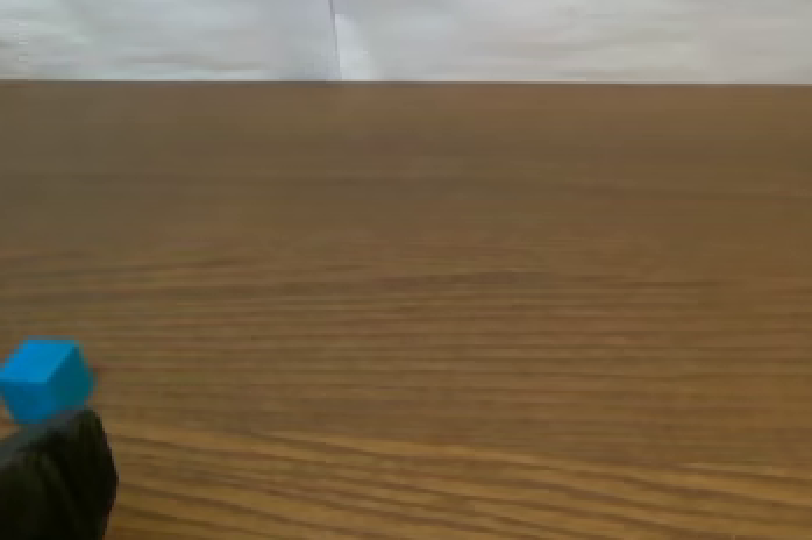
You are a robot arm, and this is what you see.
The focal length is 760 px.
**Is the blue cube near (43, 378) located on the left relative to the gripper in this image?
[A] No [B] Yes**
B

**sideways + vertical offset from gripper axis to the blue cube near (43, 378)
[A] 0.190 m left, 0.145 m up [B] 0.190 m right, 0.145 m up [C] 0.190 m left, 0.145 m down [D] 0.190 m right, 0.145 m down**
C

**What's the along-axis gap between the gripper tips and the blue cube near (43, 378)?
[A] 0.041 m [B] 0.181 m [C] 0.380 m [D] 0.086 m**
B

